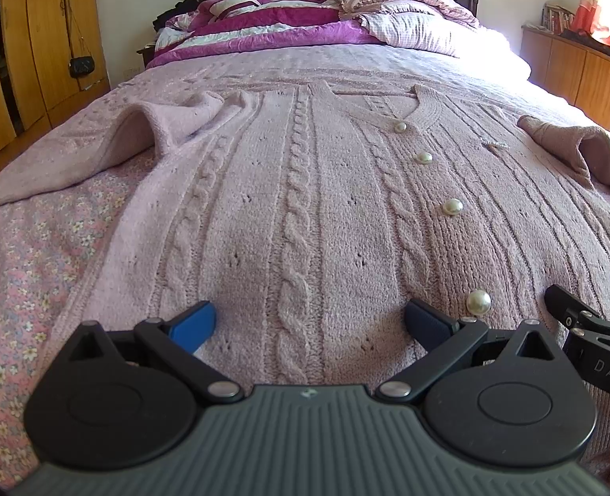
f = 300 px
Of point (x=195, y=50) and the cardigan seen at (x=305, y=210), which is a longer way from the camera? point (x=195, y=50)
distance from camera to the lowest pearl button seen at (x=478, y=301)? ~132 millimetres
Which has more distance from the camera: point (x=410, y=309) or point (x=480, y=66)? point (x=480, y=66)
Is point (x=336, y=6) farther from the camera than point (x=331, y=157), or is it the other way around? point (x=336, y=6)
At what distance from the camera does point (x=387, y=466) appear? ~39 millimetres
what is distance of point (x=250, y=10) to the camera ~1269 millimetres
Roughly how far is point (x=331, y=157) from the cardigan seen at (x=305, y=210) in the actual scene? ~76 millimetres
